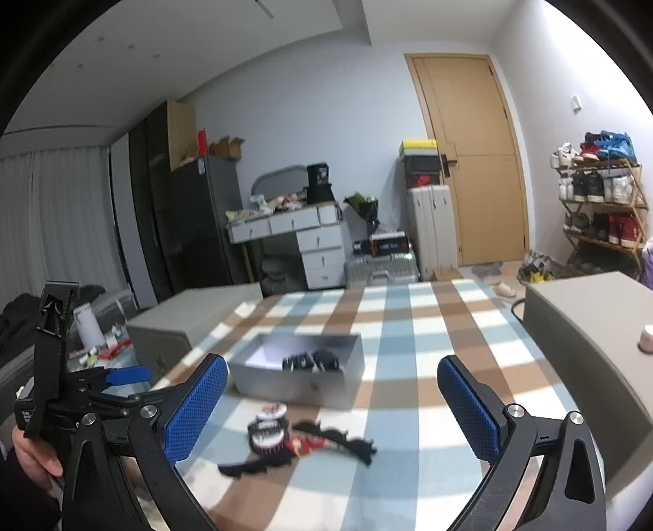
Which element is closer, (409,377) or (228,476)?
(228,476)

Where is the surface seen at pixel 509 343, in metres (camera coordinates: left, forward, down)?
(-0.293, 0.337, 0.100)

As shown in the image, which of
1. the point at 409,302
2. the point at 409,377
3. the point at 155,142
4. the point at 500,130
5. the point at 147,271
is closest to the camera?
the point at 409,377

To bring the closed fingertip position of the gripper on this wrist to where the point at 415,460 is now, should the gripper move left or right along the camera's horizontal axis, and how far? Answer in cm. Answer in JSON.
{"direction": "right", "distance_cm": 8.2}

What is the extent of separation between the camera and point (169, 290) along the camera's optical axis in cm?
241.3

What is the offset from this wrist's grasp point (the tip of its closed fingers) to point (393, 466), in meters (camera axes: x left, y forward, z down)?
(-0.059, 0.069, 0.148)

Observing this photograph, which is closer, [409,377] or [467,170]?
[409,377]

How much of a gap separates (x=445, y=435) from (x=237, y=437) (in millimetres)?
253

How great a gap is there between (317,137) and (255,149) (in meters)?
0.644

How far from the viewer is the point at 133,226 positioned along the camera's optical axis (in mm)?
2236

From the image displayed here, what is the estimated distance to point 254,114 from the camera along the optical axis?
2036 mm

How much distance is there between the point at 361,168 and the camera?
2046mm

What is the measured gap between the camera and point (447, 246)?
1625mm

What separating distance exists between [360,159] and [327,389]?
212.8 cm

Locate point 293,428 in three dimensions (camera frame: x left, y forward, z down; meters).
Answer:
(0.042, 0.228, 0.151)

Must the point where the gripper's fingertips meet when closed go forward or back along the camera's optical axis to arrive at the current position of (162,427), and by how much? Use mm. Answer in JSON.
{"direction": "back", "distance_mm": 75}

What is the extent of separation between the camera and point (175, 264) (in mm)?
2261

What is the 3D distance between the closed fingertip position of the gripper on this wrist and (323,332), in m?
0.397

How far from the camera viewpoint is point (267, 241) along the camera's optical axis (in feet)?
7.815

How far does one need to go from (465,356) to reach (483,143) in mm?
2263

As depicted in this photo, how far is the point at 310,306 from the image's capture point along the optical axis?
681 millimetres

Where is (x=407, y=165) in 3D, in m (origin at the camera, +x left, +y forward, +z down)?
(-0.559, 1.692, -0.884)

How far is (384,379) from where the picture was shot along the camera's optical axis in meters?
0.342

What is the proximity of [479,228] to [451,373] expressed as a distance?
93.02 inches

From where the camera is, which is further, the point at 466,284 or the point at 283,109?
the point at 283,109

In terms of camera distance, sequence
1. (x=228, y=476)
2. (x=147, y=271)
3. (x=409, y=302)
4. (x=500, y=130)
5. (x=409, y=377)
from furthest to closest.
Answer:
(x=147, y=271), (x=500, y=130), (x=409, y=302), (x=409, y=377), (x=228, y=476)

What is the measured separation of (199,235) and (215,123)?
131.8 centimetres
